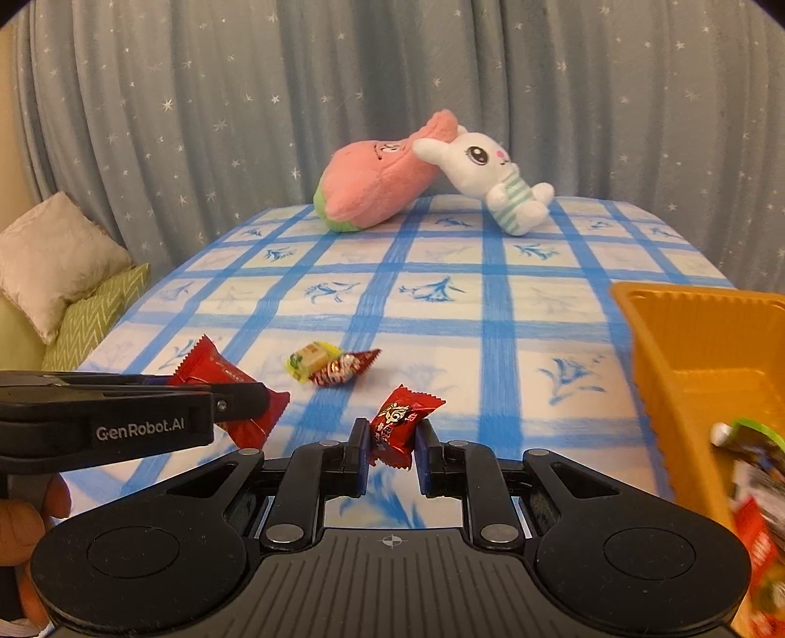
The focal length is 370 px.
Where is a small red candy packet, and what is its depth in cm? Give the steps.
Position in the image: (399, 421)
Opposite edges: (382, 461), (418, 392)
Size in the image = sqrt((418 - 382)^2 + (461 - 392)^2) = 78 px
Physical size: about 3.0 cm
Depth = focal length * physical size / size in the image = 370 * 3.0 / 78 = 14.2 cm
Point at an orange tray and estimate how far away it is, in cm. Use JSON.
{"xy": [686, 344], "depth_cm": 21.3}
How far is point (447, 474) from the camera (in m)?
0.090
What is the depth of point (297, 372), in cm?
27.8
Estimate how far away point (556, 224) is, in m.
0.478
